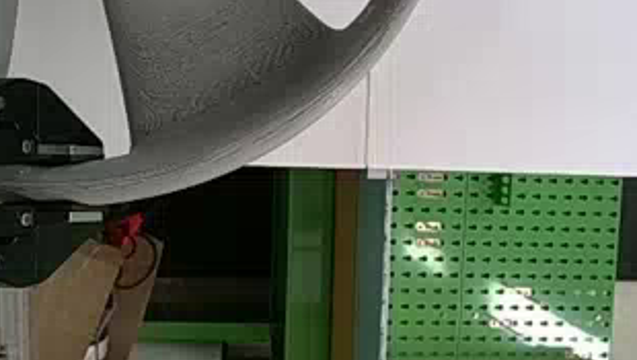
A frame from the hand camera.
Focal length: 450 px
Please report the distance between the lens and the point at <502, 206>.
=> 141.0cm.
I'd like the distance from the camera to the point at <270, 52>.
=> 16.2cm.
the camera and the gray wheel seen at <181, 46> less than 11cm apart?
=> No.
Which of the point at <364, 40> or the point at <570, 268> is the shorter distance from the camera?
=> The point at <364, 40>.
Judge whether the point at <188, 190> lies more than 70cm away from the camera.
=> Yes.
